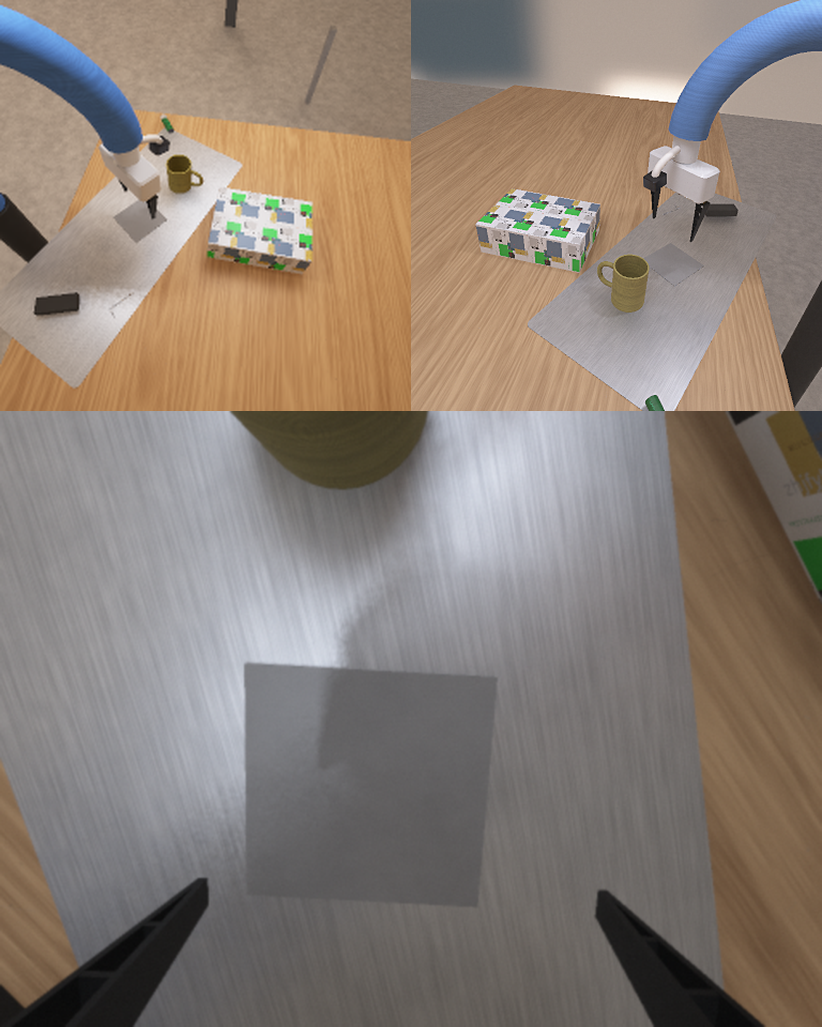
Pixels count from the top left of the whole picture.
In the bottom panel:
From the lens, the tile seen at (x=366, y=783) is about 23 centimeters away.
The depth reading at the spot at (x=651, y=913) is 24 centimeters.
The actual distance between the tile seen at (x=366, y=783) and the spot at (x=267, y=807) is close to 4 centimeters.
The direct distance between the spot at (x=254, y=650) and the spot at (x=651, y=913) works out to 21 centimeters.
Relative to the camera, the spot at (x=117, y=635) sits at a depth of 22 centimeters.
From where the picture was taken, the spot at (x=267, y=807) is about 23 centimeters away.
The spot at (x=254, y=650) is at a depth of 22 centimeters.
